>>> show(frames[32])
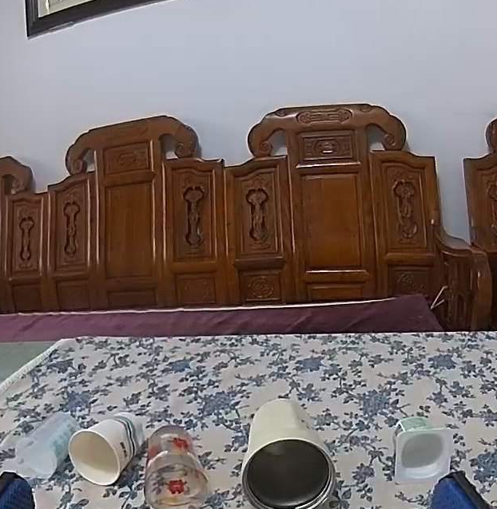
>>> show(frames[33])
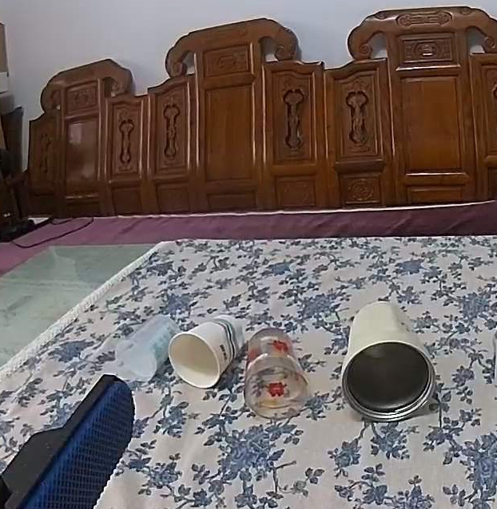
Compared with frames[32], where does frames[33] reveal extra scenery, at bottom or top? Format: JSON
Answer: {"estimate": "bottom"}
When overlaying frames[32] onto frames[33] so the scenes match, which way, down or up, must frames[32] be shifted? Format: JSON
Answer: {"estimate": "up"}
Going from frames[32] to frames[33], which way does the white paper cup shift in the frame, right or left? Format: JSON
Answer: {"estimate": "right"}
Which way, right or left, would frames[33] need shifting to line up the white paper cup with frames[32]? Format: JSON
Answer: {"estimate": "left"}
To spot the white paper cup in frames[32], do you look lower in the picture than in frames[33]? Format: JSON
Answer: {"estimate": "yes"}
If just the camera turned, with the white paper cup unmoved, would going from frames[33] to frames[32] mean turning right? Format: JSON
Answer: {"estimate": "yes"}
